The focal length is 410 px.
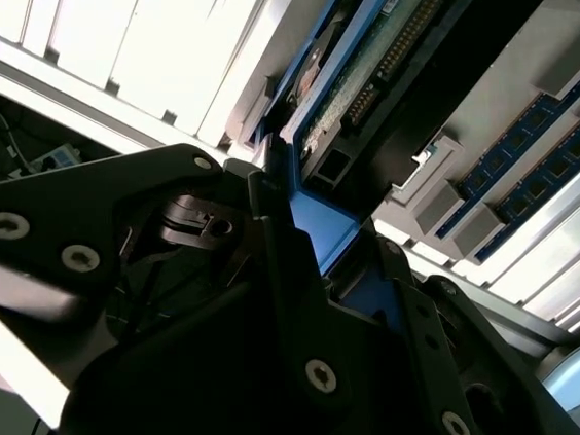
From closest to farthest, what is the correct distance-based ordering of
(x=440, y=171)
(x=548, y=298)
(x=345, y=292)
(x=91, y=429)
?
(x=91, y=429)
(x=345, y=292)
(x=440, y=171)
(x=548, y=298)

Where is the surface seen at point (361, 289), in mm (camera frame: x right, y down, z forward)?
(21, 21, 120)

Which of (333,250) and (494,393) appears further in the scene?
(333,250)

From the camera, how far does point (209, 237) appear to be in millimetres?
109

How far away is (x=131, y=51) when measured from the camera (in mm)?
242

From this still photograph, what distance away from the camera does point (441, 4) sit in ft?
0.34

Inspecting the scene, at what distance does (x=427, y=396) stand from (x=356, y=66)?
101mm

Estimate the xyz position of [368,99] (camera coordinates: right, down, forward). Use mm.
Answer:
(23, -35, 120)

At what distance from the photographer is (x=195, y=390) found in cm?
6.2

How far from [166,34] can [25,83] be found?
0.332 feet

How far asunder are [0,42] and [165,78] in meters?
0.10

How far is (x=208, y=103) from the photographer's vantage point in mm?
260

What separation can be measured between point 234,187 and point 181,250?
0.02 meters

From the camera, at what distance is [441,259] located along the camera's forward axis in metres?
0.33

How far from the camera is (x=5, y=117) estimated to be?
3.628 ft

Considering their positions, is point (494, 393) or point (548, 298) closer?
point (494, 393)

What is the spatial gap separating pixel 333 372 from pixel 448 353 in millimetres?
34

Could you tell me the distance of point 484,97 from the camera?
9.89 inches

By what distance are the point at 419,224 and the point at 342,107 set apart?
7.16 inches

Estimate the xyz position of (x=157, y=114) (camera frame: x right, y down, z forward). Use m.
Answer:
(-0.087, -0.068, 0.264)

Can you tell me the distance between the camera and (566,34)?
0.23 m

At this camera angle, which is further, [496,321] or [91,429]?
[496,321]

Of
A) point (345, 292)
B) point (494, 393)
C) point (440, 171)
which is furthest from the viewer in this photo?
point (440, 171)
